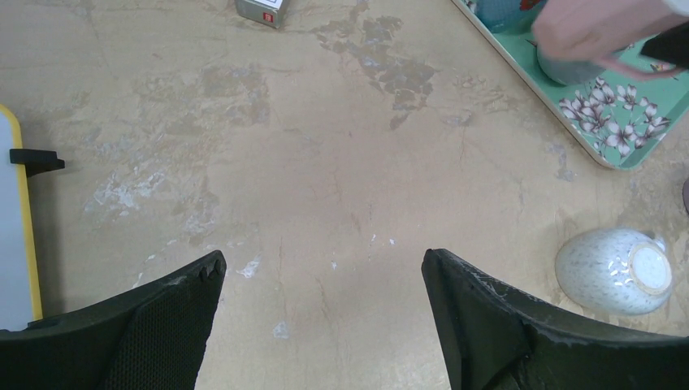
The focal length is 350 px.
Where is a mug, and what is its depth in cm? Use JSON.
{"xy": [613, 272], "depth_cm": 35.6}
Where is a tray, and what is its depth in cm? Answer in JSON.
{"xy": [618, 111], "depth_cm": 51.8}
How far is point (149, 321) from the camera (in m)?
0.092
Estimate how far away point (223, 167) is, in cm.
37.9
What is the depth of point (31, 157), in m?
0.309
